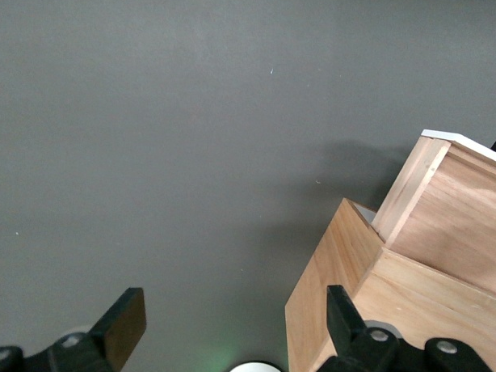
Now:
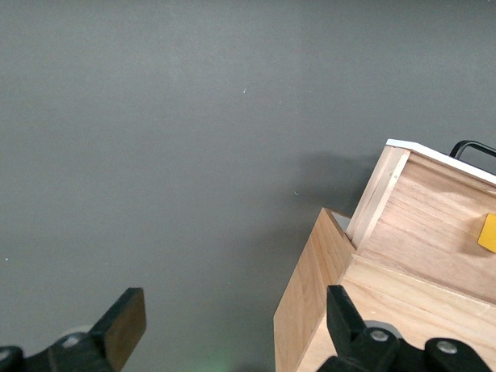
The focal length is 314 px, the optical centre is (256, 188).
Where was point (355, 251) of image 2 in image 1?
[384, 244]
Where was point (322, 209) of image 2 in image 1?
[343, 199]
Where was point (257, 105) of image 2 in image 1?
[283, 87]
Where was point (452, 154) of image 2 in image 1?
[494, 148]
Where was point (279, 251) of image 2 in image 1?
[295, 240]
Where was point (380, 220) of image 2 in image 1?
[410, 214]
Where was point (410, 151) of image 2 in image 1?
[451, 143]
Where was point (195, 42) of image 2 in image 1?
[222, 16]
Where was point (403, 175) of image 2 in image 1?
[438, 168]
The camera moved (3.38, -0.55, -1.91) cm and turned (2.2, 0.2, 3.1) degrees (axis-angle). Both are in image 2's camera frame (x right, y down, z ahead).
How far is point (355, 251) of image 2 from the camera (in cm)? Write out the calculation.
Same point in image 1: (384, 244)
Lens distortion: small
Without the rotation = (384, 244) rotated by (-2.2, -0.2, -3.1) degrees = (387, 249)
Shift in x = 387 - 355 = 32 px
Pixels from centre = 387 - 256 = 131 px
Depth = (focal length * move right - pixels from centre * move ahead) / shift = (314 * 3.38 - 131 * (-1.91)) / 32 = (1061.32 - (-250.21)) / 32 = 1311.53 / 32 = 41.0 cm
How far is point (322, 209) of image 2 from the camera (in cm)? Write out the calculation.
Same point in image 1: (343, 199)
Lens distortion: small
Without the rotation = (343, 199) rotated by (-2.2, -0.2, -3.1) degrees = (343, 206)
Shift in x = 343 - 322 = 21 px
Pixels from centre = 343 - 256 = 87 px
Depth = (focal length * move right - pixels from centre * move ahead) / shift = (314 * 3.38 - 87 * (-1.91)) / 21 = (1061.32 - (-166.17)) / 21 = 1227.49 / 21 = 58.5 cm
